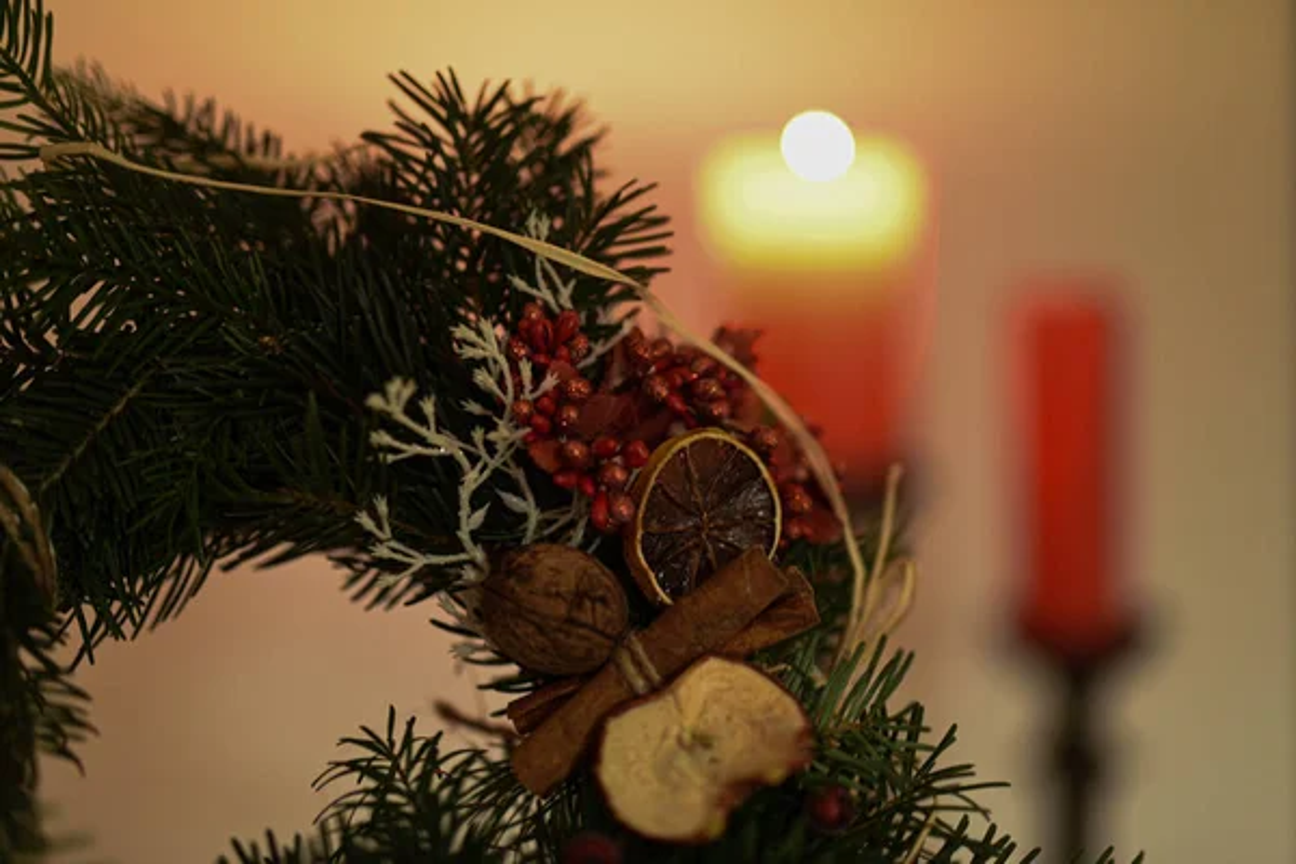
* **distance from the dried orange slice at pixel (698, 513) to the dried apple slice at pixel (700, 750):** 6 centimeters
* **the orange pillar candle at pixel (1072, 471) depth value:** 91 centimeters
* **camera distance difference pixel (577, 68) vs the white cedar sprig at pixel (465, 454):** 49 centimeters
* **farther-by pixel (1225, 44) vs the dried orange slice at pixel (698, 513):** 63 centimeters
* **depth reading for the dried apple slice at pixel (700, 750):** 41 centimeters
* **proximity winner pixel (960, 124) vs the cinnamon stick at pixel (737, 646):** the cinnamon stick at pixel (737, 646)
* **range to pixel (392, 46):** 90 centimeters
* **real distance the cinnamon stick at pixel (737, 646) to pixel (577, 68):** 57 centimeters
